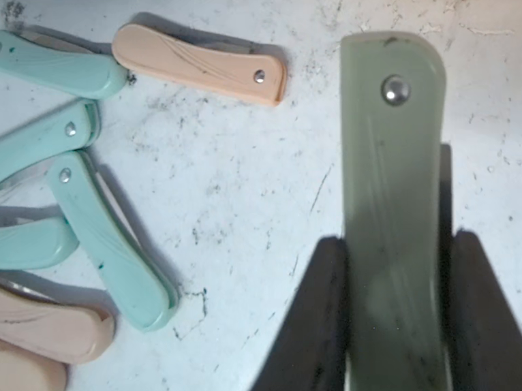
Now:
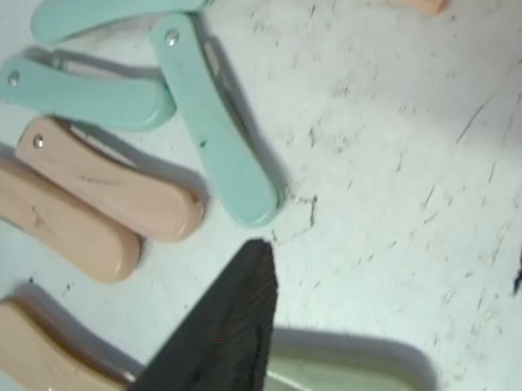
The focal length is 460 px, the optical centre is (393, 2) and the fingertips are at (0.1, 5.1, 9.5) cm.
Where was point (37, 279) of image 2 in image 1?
out of view
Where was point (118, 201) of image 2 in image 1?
[38, 336]
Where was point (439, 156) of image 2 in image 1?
[299, 227]
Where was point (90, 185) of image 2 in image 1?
[12, 327]
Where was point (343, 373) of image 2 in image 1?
out of view
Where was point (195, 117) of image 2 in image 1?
[92, 243]
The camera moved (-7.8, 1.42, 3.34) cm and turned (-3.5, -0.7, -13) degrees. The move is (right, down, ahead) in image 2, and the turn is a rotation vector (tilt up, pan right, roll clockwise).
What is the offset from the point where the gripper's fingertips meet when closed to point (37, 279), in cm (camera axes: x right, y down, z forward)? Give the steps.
In image 1: out of view, so can't triangulate
Depth ≈ 20.9 cm
Right of the camera ≈ -16.2 cm
Down from the camera ≈ 11.8 cm
Offset = (right, down, depth) - fingertips = (-16.2, 11.8, 20.9) - (0.1, 5.1, 9.5) = (-16.3, 6.7, 11.4) cm
Would the fingertips close on that exact spot? no
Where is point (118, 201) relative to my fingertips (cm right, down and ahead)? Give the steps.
In image 1: (38, 336)
Lens distortion: small
Without the rotation = (38, 336) rotated by (3.5, 0.7, 13) degrees = (-1, 210)
Parallax in x = -1 - 118 = -119 px
Pixels from centre = -1 - 393 = -394 px
Depth = (focal length × move right - pixels from centre × move ahead) / parallax = (460 × (-7.8) - (-394) × 3.34) / (-119) = (-3588 - (-1315.96)) / (-119) = -2272.04 / (-119) = 19.1 cm
Right of the camera ≈ -11.4 cm
Down from the camera ≈ 7.8 cm
Offset = (right, down, depth) - fingertips = (-11.4, 7.8, 19.1) - (0.1, 5.1, 9.5) = (-11.5, 2.7, 9.6) cm
Would the fingertips close on that exact spot? no
